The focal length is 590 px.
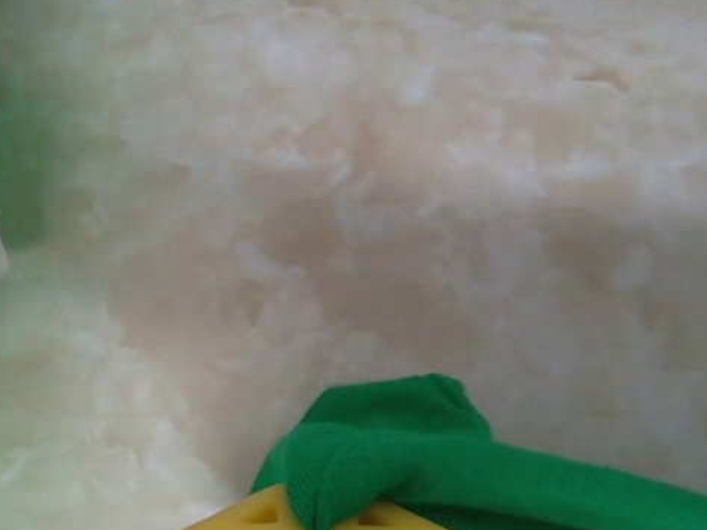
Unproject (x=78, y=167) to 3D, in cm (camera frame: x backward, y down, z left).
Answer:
(-28.5, -4.8, 13.6)

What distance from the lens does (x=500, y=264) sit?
277mm

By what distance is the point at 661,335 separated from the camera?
0.268 m

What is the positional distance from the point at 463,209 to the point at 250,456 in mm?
151

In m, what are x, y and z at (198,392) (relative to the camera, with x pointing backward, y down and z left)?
(-0.247, 0.055, 0.067)

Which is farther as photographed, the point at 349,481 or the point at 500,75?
the point at 500,75

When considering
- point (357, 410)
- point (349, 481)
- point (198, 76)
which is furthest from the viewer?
point (198, 76)

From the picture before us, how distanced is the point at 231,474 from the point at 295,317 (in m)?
0.073

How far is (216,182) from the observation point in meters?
0.286

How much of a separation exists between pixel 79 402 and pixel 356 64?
21.5 centimetres

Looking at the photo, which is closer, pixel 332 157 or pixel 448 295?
pixel 448 295

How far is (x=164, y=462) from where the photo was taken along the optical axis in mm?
235

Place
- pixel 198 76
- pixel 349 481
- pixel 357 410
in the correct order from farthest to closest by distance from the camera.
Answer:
pixel 198 76, pixel 357 410, pixel 349 481

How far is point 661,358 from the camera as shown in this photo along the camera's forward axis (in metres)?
0.264

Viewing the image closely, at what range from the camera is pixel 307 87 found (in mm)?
308

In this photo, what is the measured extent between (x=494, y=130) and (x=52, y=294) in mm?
228

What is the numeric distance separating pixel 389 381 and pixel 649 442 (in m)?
0.113

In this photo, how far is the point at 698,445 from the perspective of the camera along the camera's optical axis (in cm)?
25.0

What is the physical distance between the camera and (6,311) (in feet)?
0.838

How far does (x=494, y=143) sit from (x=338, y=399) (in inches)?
5.94

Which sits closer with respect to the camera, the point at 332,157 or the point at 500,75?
the point at 332,157

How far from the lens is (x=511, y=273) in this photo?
0.275m

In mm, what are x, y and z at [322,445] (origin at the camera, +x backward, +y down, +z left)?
(-82, 26, 4)
